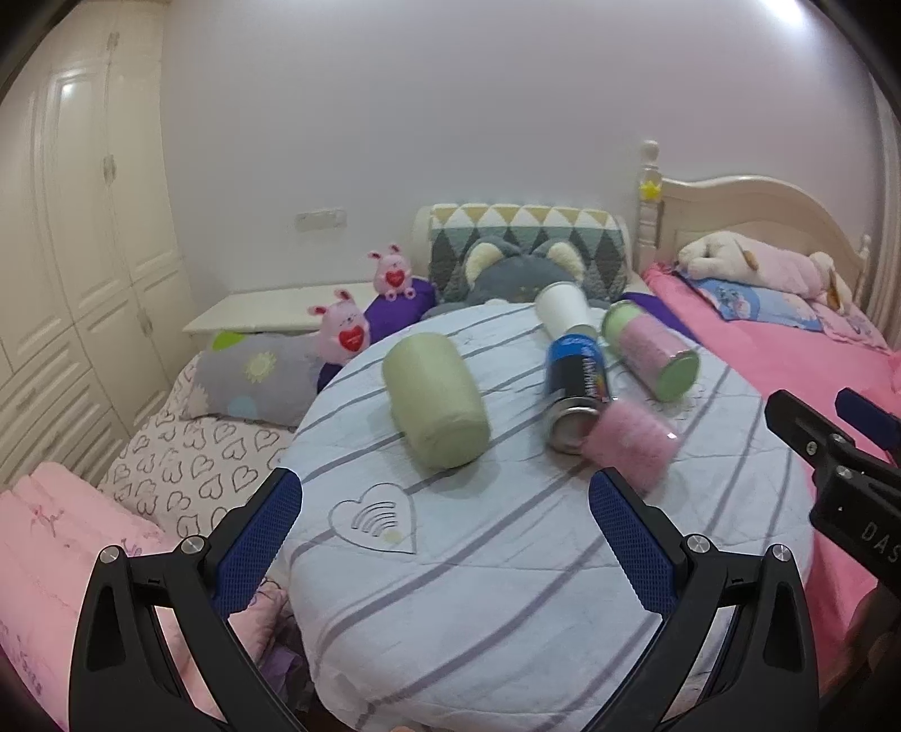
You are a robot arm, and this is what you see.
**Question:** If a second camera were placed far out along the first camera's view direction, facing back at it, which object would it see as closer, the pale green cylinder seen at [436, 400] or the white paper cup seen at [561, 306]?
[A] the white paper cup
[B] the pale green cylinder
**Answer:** A

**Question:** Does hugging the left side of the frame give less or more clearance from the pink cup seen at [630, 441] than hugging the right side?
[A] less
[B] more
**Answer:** B

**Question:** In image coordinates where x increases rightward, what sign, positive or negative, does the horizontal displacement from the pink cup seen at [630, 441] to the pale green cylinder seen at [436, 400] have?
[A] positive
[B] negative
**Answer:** B

